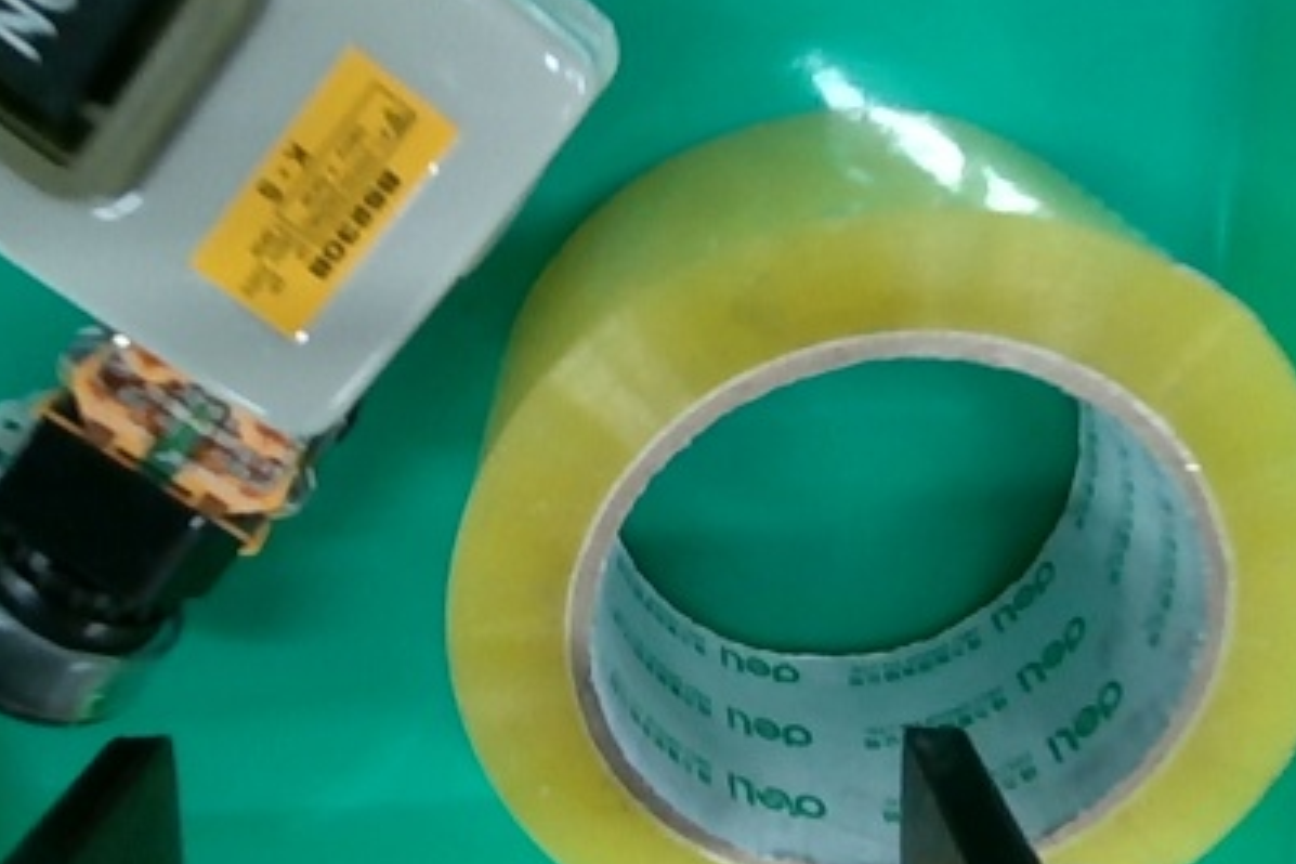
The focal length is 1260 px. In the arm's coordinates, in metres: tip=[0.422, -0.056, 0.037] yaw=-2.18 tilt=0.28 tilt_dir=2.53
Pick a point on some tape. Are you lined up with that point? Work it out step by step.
Tape: at (703, 774)
Going straight down, the gripper lands at: (545, 759)
Error right in the picture ≈ 0.020 m
Error up in the picture ≈ -0.010 m
Picture right, in the arm's axes = (cos(yaw), sin(yaw)) = (cos(-2.18), sin(-2.18)) = (-0.572, -0.820)
Picture up, in the arm's axes = (-sin(yaw), cos(yaw)) = (0.820, -0.572)
Move = error right * picture right + error up * picture up = 0.020 * (-0.572, -0.820) + (-0.010) * (0.820, -0.572) = (-0.020, -0.011) m
Goal = tip + move = (0.422, -0.056) + (-0.020, -0.011) = (0.402, -0.067) m
Distance to move = sqrt((-0.020)^2 + (-0.011)^2) = 0.023 m
Lined up (within 0.02 m)? 0.023 >= 0.02, so no
